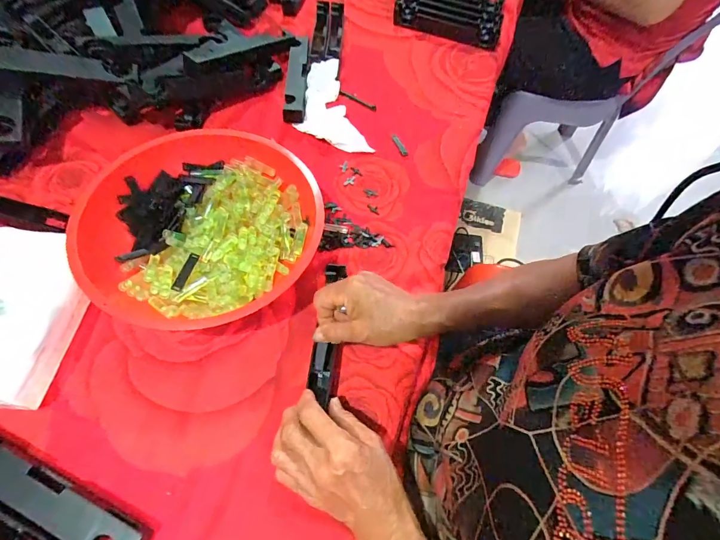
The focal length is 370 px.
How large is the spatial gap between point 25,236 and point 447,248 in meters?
0.471

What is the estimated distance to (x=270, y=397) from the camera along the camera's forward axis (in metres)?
0.375

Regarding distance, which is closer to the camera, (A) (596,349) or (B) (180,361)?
(A) (596,349)

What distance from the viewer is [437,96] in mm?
633

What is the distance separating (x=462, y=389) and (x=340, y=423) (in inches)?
4.71

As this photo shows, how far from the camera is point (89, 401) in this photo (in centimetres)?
36.0

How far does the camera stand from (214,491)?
0.327 m

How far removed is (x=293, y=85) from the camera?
569mm

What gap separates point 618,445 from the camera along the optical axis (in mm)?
187

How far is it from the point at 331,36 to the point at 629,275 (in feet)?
2.052

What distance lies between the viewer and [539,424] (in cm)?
23.6

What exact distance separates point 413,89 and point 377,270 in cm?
36.3

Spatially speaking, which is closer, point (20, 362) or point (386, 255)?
point (20, 362)

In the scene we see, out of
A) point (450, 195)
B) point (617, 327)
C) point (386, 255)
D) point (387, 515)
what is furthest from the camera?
point (450, 195)

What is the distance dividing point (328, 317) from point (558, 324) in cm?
20.7

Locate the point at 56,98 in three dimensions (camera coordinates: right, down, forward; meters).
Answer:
(-0.420, -0.237, 0.508)

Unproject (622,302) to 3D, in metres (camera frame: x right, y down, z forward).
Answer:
(0.174, 0.021, 0.243)

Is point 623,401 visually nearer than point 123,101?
Yes

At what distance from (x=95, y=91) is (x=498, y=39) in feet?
2.234

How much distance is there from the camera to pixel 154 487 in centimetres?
32.8

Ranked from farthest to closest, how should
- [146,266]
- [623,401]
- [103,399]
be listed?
[146,266], [103,399], [623,401]

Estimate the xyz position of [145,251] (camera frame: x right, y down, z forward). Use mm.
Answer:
(-243, -21, 416)

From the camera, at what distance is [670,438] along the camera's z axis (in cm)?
16.7
